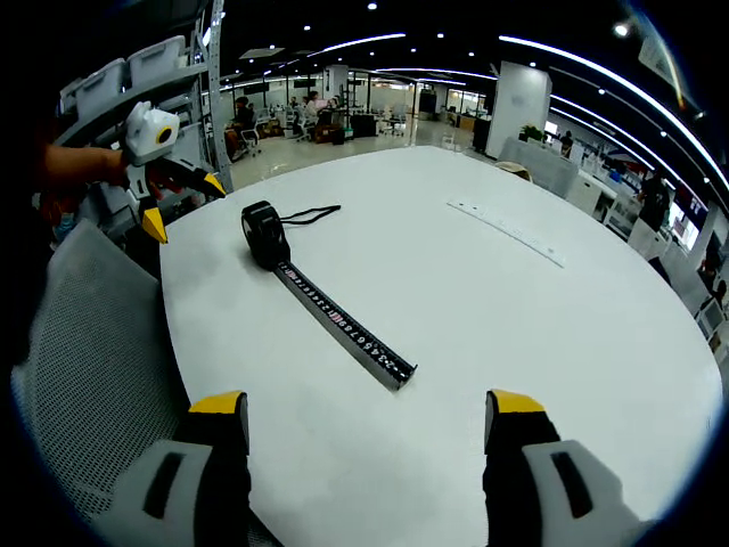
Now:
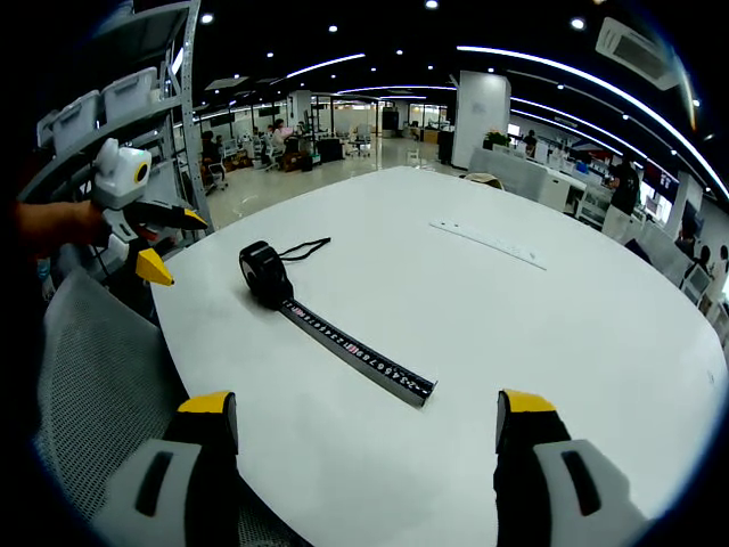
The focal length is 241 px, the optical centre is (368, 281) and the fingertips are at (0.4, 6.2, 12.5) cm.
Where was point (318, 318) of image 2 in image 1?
[309, 282]
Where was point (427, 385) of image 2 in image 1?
[407, 367]
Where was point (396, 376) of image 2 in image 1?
[376, 353]
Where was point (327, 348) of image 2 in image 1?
[312, 314]
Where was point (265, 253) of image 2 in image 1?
[265, 212]
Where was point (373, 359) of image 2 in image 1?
[354, 331]
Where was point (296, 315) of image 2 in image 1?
[289, 277]
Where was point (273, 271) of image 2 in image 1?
[271, 231]
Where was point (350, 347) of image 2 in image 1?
[334, 315]
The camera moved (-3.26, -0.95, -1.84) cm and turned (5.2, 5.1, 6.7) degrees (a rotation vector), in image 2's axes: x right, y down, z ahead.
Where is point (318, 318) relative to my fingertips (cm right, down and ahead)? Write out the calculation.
In image 1: (309, 282)
Lens distortion: small
Without the rotation = (309, 282) rotated by (-5.2, -5.1, -6.7) degrees = (287, 313)
Parallax in x = 287 - 318 = -31 px
Pixels from centre = 287 - 368 = -81 px
Depth = (focal length * move right - pixels from centre * move ahead) / parallax = (241 * (-3.26) - (-81) * (-1.84)) / (-31) = (-785.66 - 149.04) / (-31) = -934.7 / (-31) = 30.2 cm
Right of the camera = (x - centre x) * depth / focal length = (318 - 368) * 30.2 / 241 = -6.3 cm
Down from the camera = (y - centre y) * depth / focal length = (318 - 281) * 30.2 / 241 = 4.6 cm
Offset = (right, down, depth) - fingertips = (-6.3, 4.6, 30.2) - (0.4, 6.2, 12.5) = (-6.7, -1.6, 17.7) cm
Between the fingers? no
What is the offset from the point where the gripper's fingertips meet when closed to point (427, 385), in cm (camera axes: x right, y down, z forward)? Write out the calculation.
In image 1: (407, 367)
Lens distortion: too large to triangulate
Estimated depth: about 22.6 cm
Right of the camera: about 6.1 cm
Down from the camera: about 10.6 cm
Offset = (right, down, depth) - fingertips = (6.1, 10.6, 22.6) - (0.4, 6.2, 12.5) = (5.7, 4.4, 10.1) cm
Between the fingers? no
